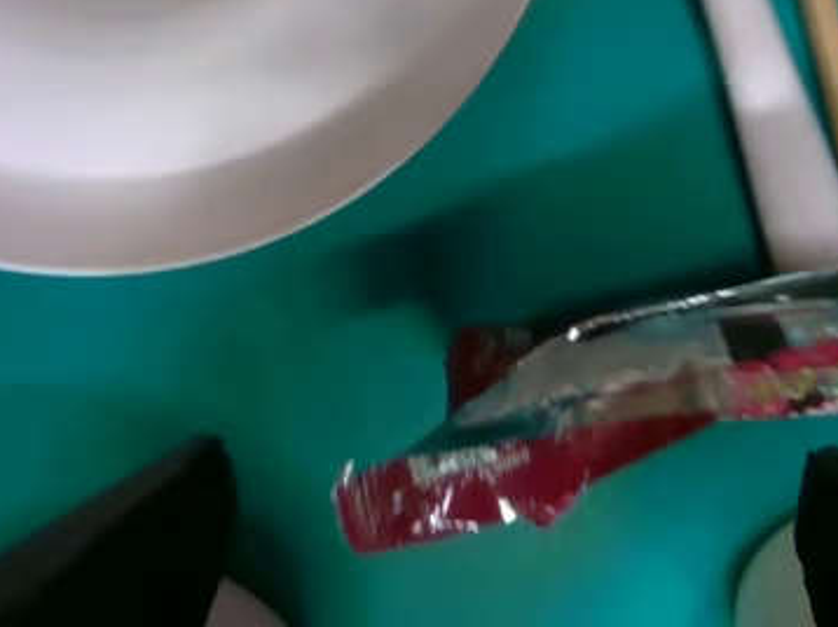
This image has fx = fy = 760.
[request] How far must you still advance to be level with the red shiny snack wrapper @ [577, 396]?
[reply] around 33 millimeters
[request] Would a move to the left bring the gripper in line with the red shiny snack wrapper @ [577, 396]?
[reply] no
